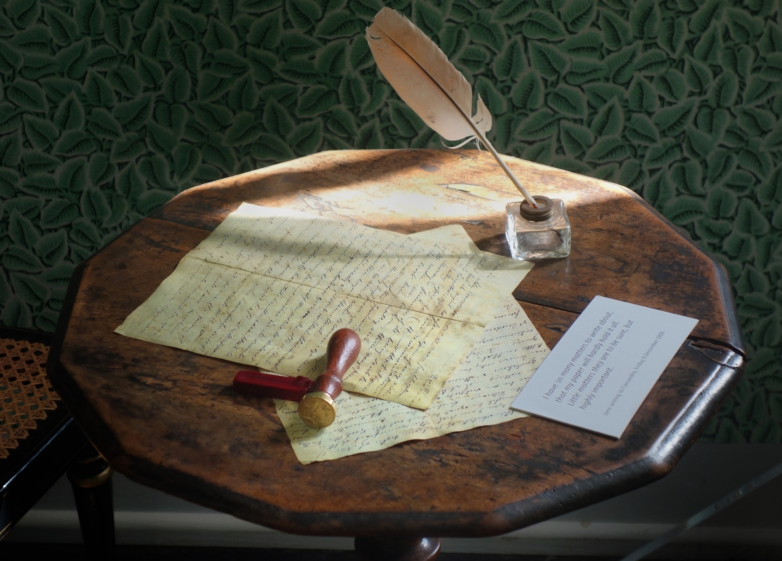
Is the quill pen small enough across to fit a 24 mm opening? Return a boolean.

False

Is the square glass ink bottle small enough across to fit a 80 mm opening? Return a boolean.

True

